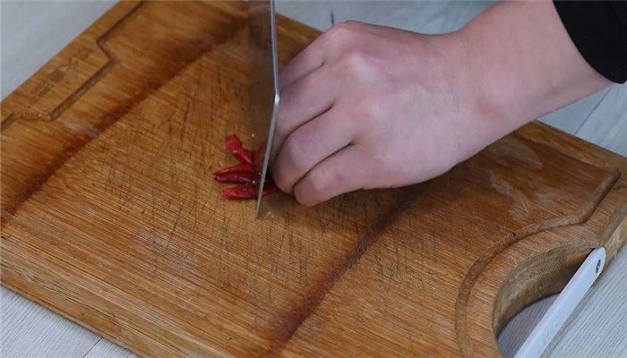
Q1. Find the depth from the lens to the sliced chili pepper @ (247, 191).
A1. Looks like 30.0 inches.

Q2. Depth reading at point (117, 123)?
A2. It's about 31.3 inches away.

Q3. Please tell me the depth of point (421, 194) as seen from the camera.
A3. The depth is 30.4 inches.

